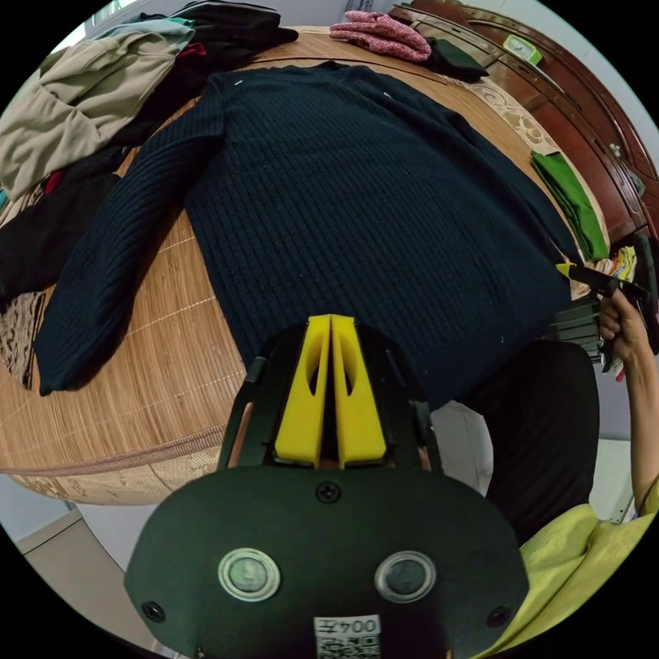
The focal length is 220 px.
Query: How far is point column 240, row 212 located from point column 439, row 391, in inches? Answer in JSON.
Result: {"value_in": 12}
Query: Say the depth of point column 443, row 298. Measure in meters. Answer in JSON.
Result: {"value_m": 0.23}
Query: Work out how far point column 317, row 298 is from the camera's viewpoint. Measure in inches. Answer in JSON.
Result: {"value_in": 8}
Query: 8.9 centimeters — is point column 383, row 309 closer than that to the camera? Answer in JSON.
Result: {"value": false}
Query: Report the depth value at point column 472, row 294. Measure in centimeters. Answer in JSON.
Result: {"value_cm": 24}
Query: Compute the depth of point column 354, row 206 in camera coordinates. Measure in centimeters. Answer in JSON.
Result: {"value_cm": 24}
